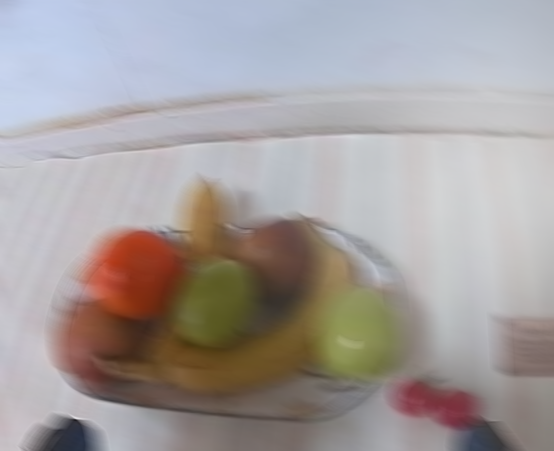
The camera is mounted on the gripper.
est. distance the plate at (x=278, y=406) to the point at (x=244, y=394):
1.1 in
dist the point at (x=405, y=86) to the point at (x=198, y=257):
10.5 in
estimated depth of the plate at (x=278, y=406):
12.7 in
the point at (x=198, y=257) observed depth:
14.6 in
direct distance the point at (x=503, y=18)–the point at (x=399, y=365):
12.3 in
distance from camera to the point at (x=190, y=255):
14.7 in
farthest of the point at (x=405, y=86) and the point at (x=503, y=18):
The point at (x=405, y=86)
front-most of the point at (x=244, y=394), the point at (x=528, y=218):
The point at (x=244, y=394)
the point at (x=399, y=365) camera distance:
13.6 in
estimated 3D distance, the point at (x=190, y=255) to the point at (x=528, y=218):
11.6 in
